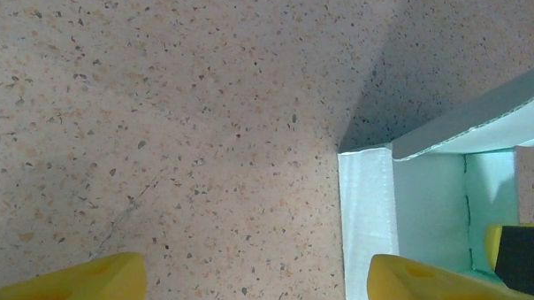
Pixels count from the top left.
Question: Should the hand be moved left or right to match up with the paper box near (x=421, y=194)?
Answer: Looks like right.

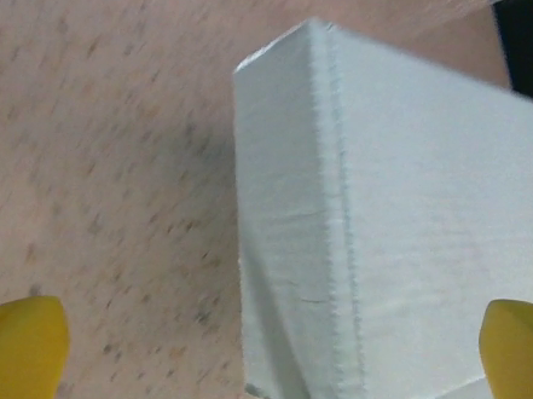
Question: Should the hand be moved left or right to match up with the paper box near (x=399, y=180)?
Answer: Looks like right.

